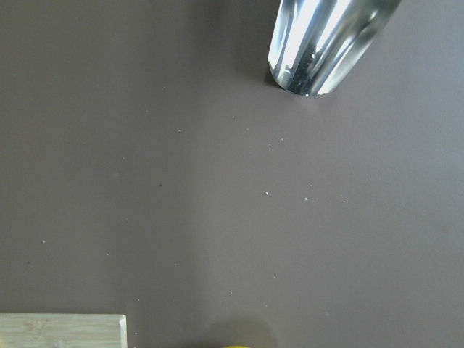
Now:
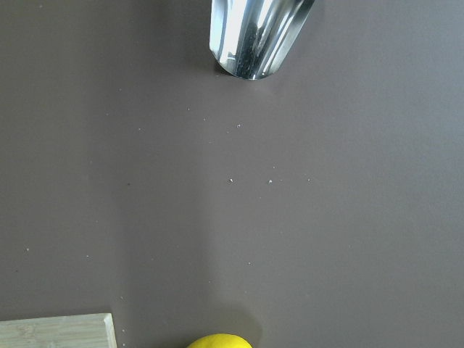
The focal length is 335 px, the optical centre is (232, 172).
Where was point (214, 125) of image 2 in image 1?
[257, 136]
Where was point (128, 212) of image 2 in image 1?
[157, 214]
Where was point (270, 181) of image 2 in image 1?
[306, 199]
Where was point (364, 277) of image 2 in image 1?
[383, 301]
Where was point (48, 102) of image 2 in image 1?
[86, 90]
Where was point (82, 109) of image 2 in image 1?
[121, 102]
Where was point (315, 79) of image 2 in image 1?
[363, 103]
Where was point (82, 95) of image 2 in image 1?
[123, 87]
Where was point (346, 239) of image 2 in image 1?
[372, 263]
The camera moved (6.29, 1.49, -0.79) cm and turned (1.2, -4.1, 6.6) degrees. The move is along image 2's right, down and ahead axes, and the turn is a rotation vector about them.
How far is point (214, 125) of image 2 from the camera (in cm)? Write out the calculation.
In image 1: (257, 136)
Lens distortion: small
Corrected for the turn = (257, 136) rotated by (-1.2, 4.1, -6.6) degrees = (277, 139)
Parallax in x = 277 − 214 = 63 px
Pixels from centre = 277 − 232 = 45 px
Depth = (focal length × move right − pixels from centre × move ahead) / parallax = (335 × 6.29 − 45 × (-0.79)) / 63 = (2107.15 − (-35.55)) / 63 = 2142.7 / 63 = 34.0 cm
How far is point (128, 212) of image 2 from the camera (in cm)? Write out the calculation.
In image 1: (157, 214)
Lens distortion: small
Corrected for the turn = (157, 214) rotated by (-1.2, 4.1, -6.6) degrees = (187, 227)
Parallax in x = 187 − 128 = 59 px
Pixels from centre = 187 − 232 = -45 px
Depth = (focal length × move right − pixels from centre × move ahead) / parallax = (335 × 6.29 − (-45) × (-0.79)) / 59 = (2107.15 − 35.55) / 59 = 2071.6 / 59 = 35.1 cm
